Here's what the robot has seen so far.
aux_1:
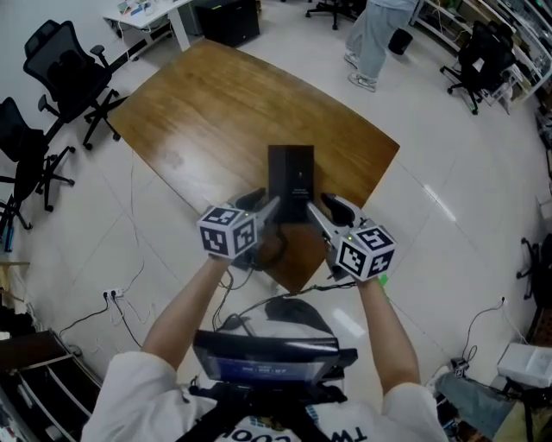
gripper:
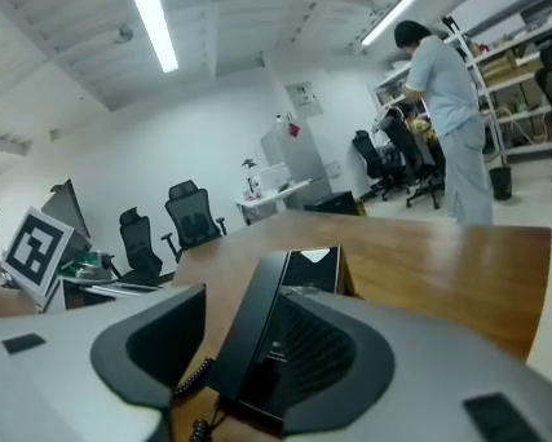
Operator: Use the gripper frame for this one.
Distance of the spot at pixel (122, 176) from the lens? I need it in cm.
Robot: around 200 cm
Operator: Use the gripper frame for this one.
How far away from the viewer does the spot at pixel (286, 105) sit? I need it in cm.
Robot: around 243 cm
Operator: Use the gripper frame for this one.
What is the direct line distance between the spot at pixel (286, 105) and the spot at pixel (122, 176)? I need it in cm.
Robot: around 247 cm
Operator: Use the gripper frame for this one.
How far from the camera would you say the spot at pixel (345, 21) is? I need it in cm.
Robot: around 201 cm
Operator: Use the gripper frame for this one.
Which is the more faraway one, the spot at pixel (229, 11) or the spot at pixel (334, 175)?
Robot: the spot at pixel (334, 175)
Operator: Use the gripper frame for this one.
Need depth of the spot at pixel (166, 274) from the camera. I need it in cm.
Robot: around 232 cm
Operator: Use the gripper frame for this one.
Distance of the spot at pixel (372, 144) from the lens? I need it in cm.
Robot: around 295 cm
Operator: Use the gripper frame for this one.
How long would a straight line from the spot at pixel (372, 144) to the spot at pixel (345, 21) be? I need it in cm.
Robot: around 201 cm
